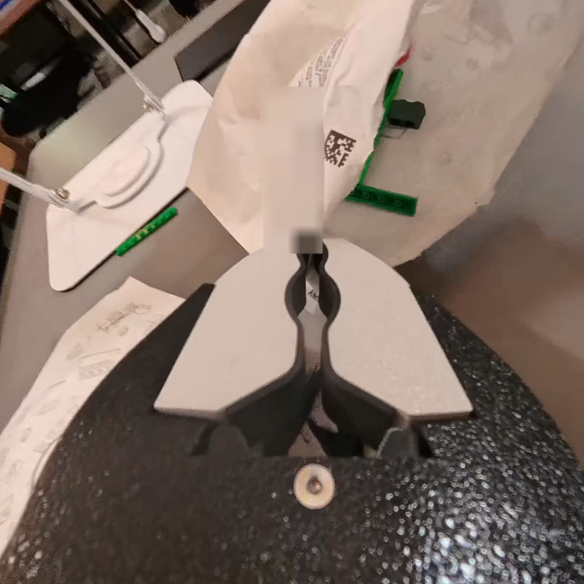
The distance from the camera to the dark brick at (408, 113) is 11.1 centimeters.
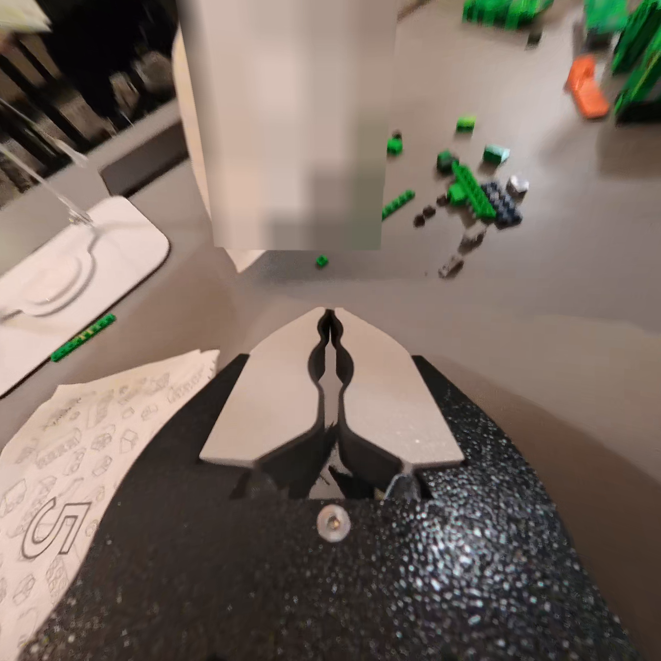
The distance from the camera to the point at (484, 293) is 19.8 centimeters.
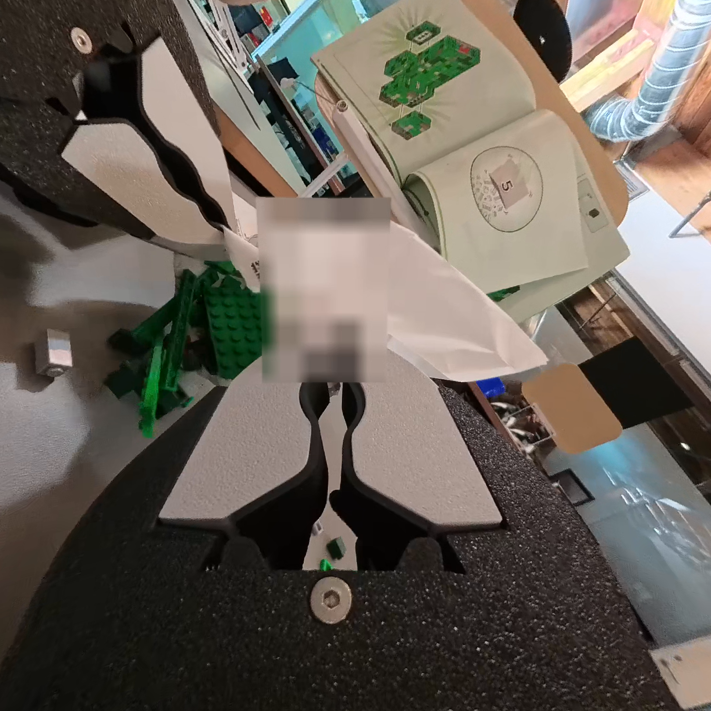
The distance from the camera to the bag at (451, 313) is 16.7 centimeters.
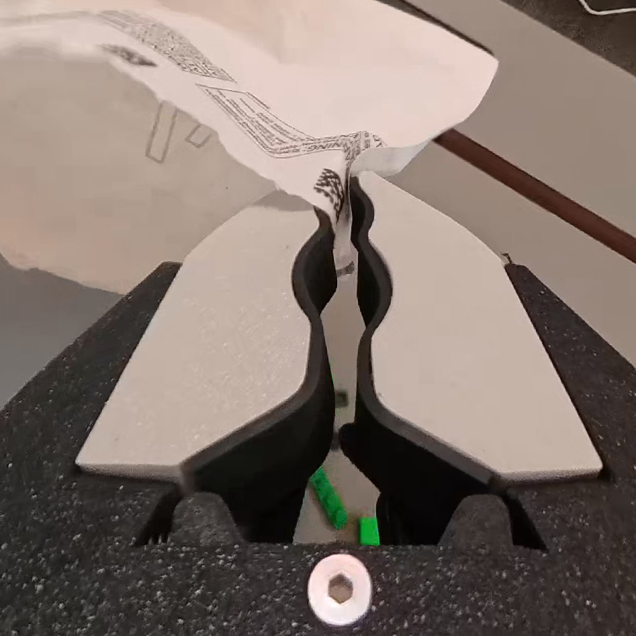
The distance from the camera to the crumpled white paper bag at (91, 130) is 13.8 centimeters.
